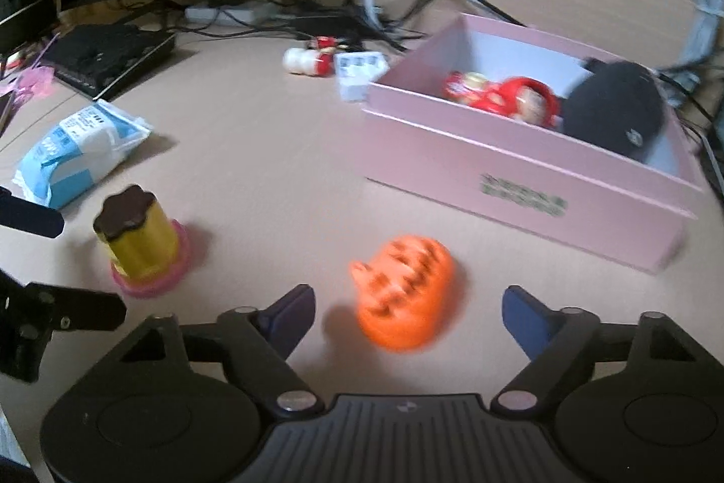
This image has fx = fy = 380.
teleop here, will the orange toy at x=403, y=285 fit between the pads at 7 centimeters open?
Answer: yes
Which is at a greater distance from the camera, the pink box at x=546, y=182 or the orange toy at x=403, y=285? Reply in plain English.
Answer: The pink box, by depth.
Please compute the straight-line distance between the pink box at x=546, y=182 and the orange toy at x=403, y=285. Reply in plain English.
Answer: Best guess: 9.3 centimeters.
